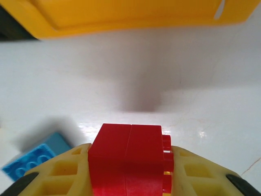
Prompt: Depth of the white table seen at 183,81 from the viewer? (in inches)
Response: The white table seen at 183,81 sits about 5.0 inches away.

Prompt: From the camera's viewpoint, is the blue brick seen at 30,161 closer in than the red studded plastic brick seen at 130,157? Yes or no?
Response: No

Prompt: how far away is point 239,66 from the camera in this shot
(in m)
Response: It's roughly 0.118 metres from the lens.

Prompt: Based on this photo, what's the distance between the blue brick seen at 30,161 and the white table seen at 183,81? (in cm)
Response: Around 15.6 centimetres, point to point.

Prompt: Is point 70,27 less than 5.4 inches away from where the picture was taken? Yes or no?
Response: Yes

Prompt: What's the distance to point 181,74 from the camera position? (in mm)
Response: I'd say 126 millimetres.

